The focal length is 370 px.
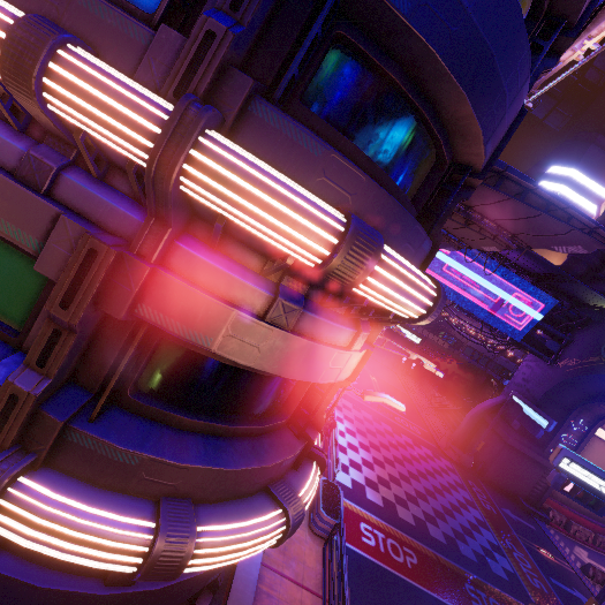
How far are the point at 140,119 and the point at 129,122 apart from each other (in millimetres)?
128

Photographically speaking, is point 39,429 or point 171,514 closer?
point 39,429

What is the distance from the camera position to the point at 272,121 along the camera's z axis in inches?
167

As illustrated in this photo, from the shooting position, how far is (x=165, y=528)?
16.6 ft

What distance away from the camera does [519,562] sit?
20672 millimetres

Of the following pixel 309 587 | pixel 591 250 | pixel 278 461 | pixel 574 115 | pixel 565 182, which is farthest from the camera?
pixel 574 115

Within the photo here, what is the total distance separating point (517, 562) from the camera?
67.6 feet

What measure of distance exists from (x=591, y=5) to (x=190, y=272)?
8533 millimetres

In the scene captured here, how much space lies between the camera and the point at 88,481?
5111mm

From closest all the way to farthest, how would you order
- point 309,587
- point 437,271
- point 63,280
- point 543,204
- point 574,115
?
point 63,280 < point 543,204 < point 309,587 < point 437,271 < point 574,115

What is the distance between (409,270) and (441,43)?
2.85 m

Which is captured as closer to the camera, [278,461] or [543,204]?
[278,461]

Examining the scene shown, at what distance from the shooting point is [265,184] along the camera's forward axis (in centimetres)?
387

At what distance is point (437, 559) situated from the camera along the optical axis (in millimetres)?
16818

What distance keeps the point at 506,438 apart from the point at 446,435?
6648 mm

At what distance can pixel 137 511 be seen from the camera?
5.15 m

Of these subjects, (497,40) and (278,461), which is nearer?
(497,40)

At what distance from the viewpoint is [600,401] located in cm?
2686

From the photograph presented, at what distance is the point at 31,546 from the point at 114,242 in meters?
3.77

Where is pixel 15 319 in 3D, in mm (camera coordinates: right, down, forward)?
(-4124, 229, 5526)

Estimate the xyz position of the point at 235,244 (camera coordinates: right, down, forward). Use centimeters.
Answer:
(-89, -79, 496)

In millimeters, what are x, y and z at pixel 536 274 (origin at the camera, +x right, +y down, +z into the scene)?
(17487, -2123, 26680)

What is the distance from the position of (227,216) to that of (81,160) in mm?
2377
